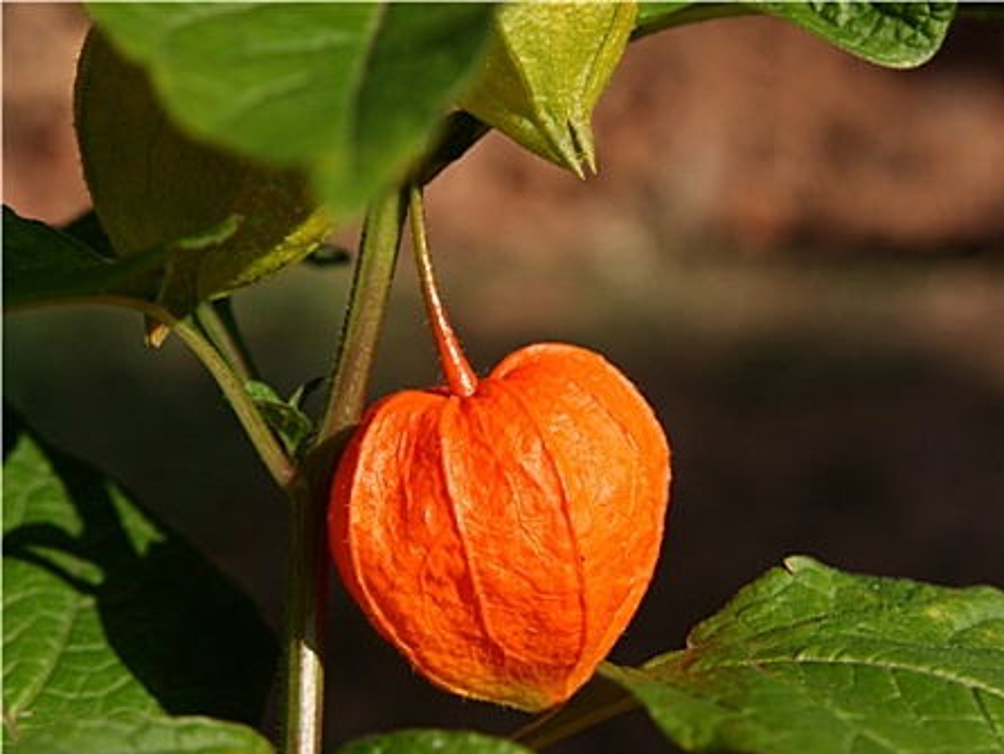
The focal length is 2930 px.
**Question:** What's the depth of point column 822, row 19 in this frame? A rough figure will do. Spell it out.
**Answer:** Four hundred thirty-two millimetres.

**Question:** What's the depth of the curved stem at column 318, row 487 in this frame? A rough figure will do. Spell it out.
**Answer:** Four hundred seventeen millimetres.

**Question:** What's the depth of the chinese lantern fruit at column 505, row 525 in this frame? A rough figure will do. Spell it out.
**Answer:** Three hundred ninety-two millimetres.

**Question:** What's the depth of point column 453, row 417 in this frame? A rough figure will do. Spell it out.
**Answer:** Four hundred one millimetres.

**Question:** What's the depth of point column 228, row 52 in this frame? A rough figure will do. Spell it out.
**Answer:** Three hundred fifteen millimetres.

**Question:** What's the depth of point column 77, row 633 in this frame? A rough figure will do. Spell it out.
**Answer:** Four hundred eighty-eight millimetres.

